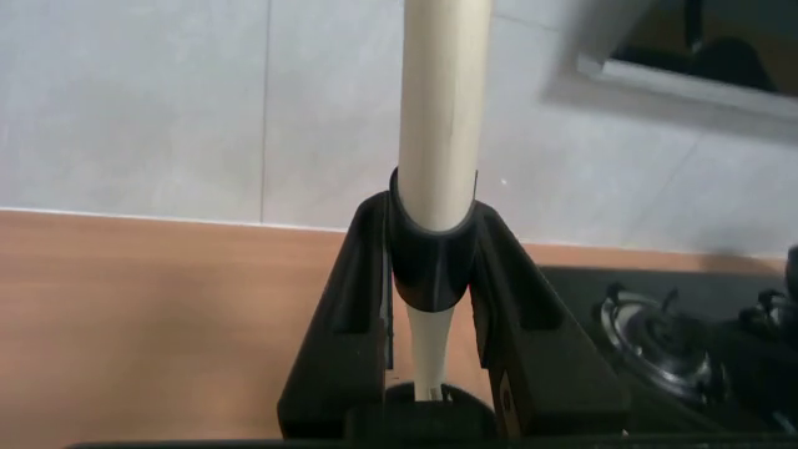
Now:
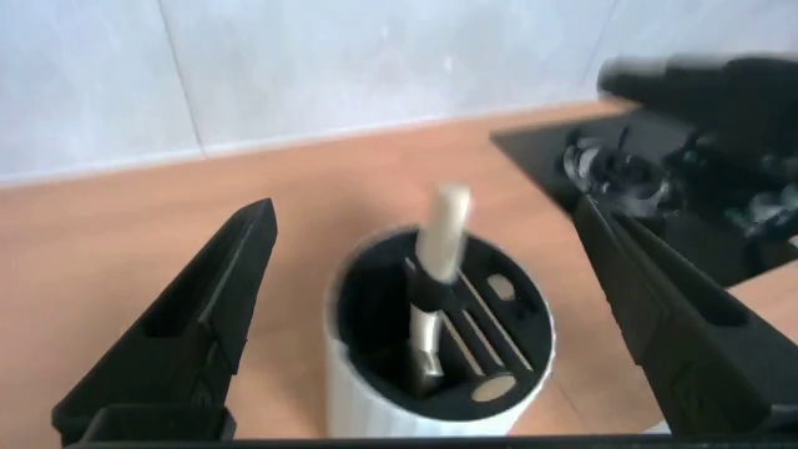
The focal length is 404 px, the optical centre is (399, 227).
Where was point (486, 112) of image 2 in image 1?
[533, 242]
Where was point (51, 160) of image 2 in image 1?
[133, 203]
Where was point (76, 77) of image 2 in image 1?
[177, 144]
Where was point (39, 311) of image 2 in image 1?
[73, 346]
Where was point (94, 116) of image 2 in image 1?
[180, 176]
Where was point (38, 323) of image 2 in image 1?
[68, 358]
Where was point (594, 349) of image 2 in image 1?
out of view
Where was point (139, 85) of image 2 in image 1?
[225, 159]
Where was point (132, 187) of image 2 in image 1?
[191, 244]
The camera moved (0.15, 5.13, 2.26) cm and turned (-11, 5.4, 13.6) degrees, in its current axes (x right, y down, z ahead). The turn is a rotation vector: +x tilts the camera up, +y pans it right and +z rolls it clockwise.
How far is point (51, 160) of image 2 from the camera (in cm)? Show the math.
In image 1: (133, 203)
Lens distortion: too large to triangulate
Depth by eye ~ 58.9 cm
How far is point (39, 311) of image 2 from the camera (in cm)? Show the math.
In image 1: (73, 346)
Lens distortion: too large to triangulate
Depth by eye ~ 42.4 cm
